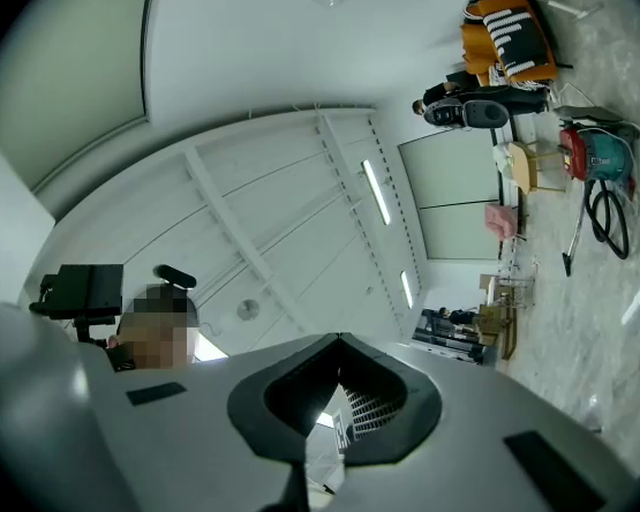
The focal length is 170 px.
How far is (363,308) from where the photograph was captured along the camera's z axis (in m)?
3.146

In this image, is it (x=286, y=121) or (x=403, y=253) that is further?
(x=403, y=253)

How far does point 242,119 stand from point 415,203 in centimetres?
434.2

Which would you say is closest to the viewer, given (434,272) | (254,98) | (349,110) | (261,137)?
(254,98)

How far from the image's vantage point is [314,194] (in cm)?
235.3

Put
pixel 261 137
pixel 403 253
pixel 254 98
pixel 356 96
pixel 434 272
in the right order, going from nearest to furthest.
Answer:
pixel 254 98, pixel 261 137, pixel 356 96, pixel 403 253, pixel 434 272

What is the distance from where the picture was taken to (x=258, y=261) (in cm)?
167.1

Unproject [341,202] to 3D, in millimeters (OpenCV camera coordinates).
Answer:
(347, -871, 2728)

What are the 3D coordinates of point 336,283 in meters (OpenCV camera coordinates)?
(0.245, 0.420, 2.659)

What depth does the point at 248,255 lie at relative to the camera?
1.605 m

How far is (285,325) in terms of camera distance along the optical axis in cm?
205.3

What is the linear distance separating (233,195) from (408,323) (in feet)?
17.339

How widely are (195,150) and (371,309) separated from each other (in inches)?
142.28

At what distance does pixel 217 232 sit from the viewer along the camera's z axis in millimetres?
1592

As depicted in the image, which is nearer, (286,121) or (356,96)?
(286,121)

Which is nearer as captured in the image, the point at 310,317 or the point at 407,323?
the point at 310,317

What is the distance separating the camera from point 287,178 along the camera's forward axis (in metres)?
2.075

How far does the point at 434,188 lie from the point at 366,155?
77.88 inches

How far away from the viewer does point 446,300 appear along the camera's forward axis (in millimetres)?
5252

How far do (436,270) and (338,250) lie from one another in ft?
13.428

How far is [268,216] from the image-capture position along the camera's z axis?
1931 millimetres

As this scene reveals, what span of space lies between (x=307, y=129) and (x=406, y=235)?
3786mm

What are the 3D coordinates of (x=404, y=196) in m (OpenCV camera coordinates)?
(2.196, -1.567, 4.109)
